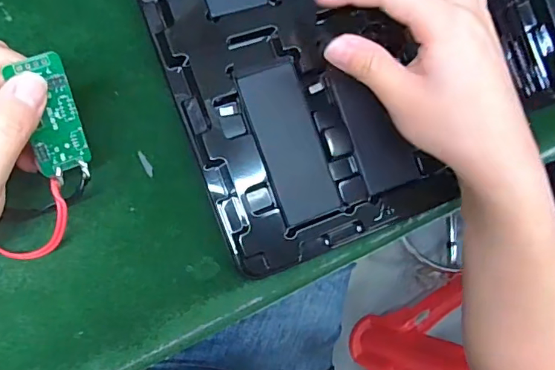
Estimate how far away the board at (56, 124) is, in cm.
21.6
